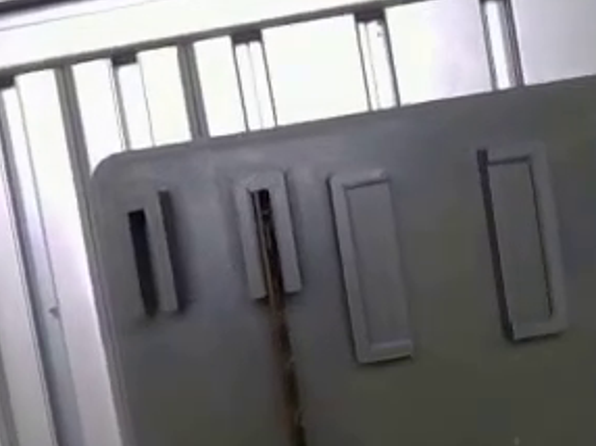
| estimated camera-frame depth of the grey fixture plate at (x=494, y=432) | 10 inches |
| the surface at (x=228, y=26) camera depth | 10 inches |
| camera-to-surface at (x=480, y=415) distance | 10 inches |
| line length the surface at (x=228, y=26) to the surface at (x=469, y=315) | 5 inches |
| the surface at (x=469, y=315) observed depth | 10 inches |
